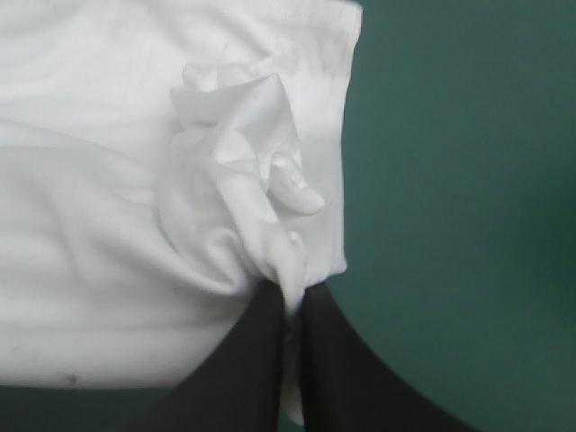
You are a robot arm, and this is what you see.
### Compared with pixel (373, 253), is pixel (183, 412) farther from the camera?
no

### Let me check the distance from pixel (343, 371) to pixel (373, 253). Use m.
0.229m

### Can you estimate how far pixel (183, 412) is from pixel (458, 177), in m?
0.284m

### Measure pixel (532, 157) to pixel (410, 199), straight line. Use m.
0.091m

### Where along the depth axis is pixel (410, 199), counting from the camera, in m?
0.306m

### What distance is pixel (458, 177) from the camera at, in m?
0.310m

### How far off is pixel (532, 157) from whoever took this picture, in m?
0.313m

